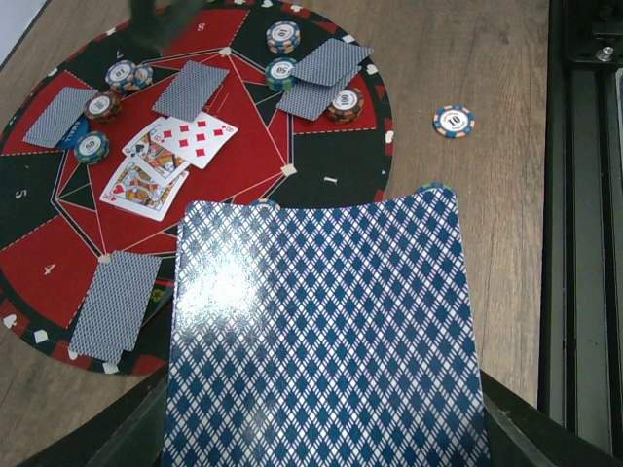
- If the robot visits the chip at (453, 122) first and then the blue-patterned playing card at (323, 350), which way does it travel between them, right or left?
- left
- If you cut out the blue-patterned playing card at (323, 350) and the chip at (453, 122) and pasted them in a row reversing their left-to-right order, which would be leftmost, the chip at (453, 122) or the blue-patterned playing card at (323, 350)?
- the chip
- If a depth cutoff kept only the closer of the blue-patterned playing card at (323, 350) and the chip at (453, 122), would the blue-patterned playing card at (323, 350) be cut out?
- no
